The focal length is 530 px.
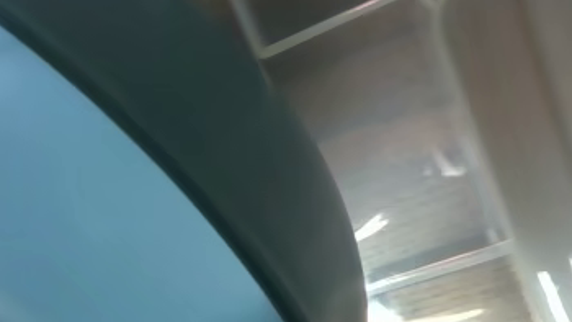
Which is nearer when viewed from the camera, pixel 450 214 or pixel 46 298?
pixel 46 298

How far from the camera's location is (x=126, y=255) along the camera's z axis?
15.0 centimetres

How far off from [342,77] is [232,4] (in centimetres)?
4.9

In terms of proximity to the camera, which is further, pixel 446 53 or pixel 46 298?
pixel 446 53

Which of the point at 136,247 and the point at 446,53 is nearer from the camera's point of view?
the point at 136,247

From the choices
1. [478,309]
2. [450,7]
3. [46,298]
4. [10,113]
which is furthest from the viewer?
[478,309]

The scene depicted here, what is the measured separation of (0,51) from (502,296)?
0.610 feet

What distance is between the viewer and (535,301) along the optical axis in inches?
7.86

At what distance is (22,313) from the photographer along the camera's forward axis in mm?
166

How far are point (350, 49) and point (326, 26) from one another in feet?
0.040

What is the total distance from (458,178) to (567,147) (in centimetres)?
4.1

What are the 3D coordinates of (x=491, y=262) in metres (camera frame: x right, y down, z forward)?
(0.082, 0.040, 0.201)

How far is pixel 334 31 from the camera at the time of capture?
0.650 feet

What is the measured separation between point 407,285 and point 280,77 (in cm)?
9.8

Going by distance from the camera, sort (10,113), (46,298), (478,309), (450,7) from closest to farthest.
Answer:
(10,113)
(46,298)
(450,7)
(478,309)

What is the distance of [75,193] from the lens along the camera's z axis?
14.6 cm

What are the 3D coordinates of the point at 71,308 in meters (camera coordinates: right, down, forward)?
(-0.062, 0.043, 0.162)

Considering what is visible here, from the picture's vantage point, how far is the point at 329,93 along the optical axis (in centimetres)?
20.4

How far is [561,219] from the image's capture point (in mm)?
189

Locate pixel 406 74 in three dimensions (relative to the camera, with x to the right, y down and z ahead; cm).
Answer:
(4.5, -3.2, 19.4)

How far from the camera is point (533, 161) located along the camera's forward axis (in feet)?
0.616

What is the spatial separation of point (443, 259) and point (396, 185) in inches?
1.42

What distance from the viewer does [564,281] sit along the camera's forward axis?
194 millimetres
